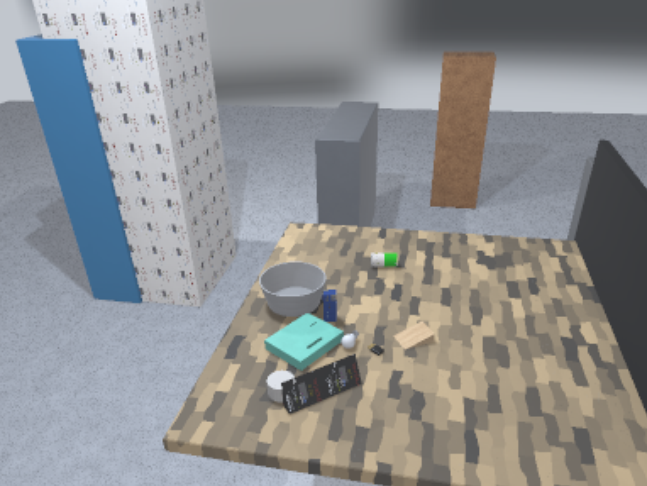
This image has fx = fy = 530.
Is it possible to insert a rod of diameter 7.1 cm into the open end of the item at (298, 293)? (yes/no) yes
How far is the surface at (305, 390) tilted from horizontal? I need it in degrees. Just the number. 66
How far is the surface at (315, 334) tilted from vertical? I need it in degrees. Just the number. 89
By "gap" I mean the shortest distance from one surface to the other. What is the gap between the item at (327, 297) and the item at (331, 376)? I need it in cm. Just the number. 16.6
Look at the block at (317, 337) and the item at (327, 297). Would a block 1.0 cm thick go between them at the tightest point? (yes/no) yes
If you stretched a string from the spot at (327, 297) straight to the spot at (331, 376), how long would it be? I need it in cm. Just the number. 20.2
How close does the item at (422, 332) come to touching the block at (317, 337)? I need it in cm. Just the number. 9.8
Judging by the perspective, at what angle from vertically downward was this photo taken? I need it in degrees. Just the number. 62
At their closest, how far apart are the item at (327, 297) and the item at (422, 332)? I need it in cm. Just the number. 12.1
